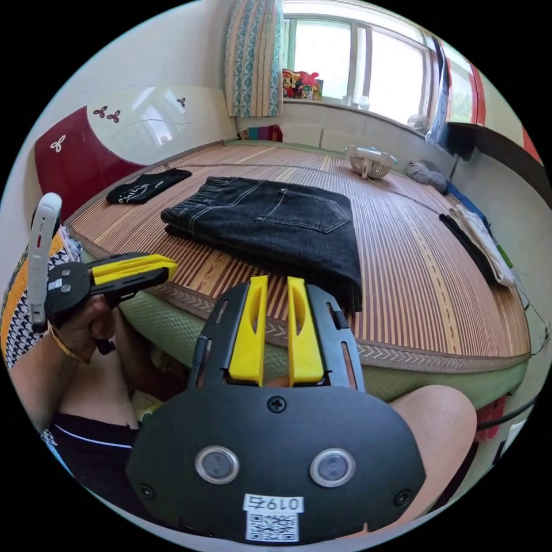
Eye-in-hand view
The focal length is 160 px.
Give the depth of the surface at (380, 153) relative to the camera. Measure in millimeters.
In camera coordinates, the surface at (380, 153) has a depth of 766 mm.
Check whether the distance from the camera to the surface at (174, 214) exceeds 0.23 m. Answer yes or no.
yes
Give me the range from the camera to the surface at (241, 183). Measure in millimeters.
From the viewpoint of this photo, the surface at (241, 183) is 471 mm away.
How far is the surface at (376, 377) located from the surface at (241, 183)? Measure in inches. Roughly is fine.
The distance of the surface at (376, 377) from the surface at (241, 183) is about 24 in.
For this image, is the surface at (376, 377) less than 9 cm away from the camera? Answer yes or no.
no
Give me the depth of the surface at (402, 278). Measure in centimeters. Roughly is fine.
The surface at (402, 278) lies at roughly 34 cm from the camera.
